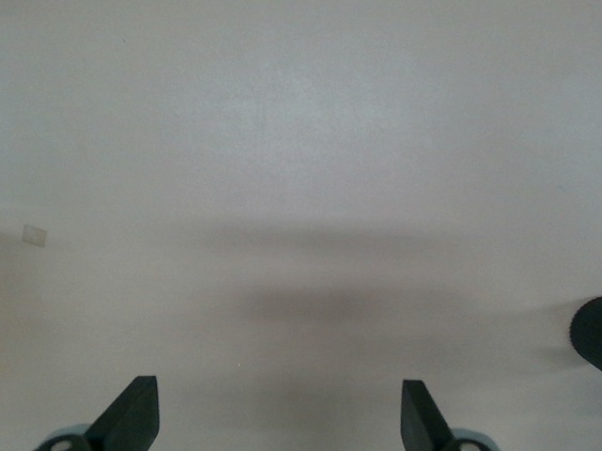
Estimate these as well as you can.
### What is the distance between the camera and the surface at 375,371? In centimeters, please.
53.5 cm

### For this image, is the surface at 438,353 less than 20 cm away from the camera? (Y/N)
N

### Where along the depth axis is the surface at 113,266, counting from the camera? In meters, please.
0.519 m

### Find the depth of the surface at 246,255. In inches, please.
20.3 in

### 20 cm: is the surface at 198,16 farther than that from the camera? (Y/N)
Y

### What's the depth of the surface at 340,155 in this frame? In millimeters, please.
498 mm

